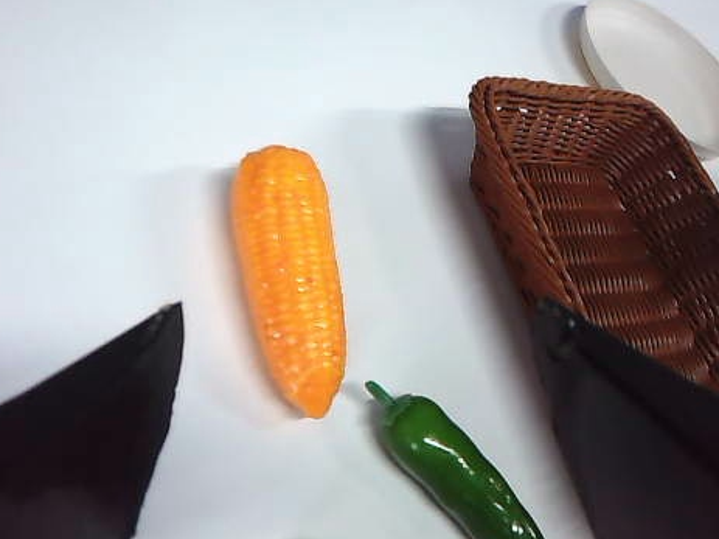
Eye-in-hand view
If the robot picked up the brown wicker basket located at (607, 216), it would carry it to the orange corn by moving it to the left in the frame.
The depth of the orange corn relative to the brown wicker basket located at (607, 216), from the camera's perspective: closer.
